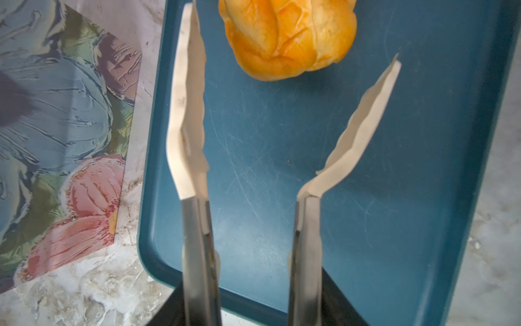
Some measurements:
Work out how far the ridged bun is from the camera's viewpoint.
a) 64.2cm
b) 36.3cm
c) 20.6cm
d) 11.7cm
d
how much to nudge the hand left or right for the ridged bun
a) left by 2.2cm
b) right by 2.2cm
b
